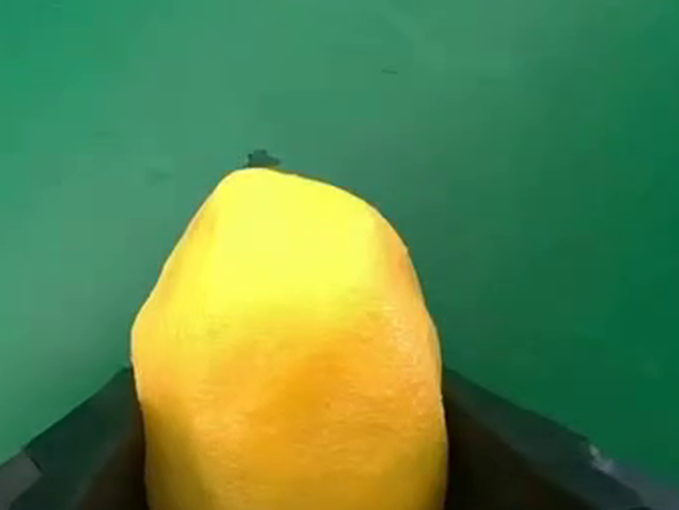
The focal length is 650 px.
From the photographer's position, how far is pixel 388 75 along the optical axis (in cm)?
13.1

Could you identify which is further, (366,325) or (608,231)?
(608,231)

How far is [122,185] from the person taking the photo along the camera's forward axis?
0.118 m

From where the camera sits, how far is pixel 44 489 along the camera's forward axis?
0.060m

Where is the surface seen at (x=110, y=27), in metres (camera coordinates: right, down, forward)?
(-0.044, -0.044, 0.121)

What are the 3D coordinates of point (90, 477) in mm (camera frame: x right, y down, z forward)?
(-26, 24, 64)

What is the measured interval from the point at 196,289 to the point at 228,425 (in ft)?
0.062

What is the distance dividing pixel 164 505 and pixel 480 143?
89mm

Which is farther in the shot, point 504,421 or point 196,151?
point 196,151

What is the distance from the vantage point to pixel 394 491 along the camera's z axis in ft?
0.278

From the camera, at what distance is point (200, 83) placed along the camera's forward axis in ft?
0.405

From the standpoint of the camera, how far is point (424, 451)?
8.8 centimetres

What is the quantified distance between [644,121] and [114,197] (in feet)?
0.339

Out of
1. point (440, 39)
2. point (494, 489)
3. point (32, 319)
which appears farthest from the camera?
point (440, 39)

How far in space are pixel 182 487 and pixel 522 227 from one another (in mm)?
82

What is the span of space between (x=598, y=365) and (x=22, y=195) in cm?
11.3

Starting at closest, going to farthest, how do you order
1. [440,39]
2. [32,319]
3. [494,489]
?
[494,489]
[32,319]
[440,39]

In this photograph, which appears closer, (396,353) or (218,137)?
(396,353)

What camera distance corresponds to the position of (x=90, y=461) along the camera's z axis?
0.068 m

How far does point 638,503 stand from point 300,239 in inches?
1.94

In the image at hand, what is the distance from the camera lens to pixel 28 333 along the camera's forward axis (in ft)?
0.367

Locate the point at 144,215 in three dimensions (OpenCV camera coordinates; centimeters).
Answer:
(-3.7, -0.8, 11.8)

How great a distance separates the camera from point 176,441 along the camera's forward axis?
0.271 feet
